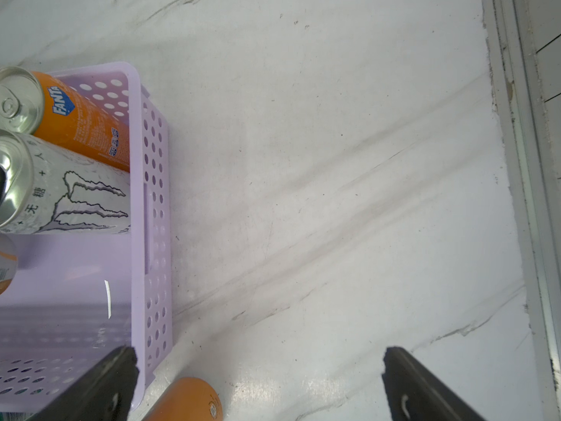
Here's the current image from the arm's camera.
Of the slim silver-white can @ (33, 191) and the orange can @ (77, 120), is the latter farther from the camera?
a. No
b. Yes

b

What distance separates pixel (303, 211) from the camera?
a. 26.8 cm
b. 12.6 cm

a

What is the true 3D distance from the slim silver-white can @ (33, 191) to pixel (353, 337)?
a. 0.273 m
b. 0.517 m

a

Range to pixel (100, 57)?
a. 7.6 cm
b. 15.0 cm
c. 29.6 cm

c

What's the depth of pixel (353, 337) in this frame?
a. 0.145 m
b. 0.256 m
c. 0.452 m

b

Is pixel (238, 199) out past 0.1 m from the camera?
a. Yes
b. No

a

